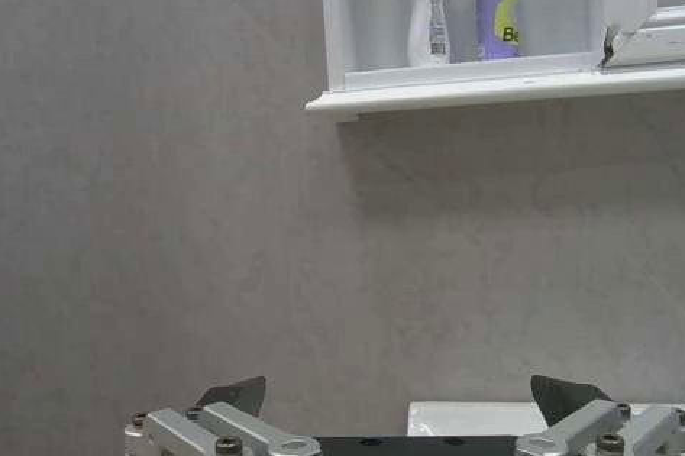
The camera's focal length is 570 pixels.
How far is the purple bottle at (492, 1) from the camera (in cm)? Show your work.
Actual size ≈ 4.3 cm
Edges: (477, 1), (519, 1)
Apparent size = 519 − 477 = 42 px
Distance = focal length × actual size / apparent size = 570 × 4.3 / 42 = 58.4 cm
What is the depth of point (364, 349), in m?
0.740
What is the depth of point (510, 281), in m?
0.690
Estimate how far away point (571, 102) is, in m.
0.645
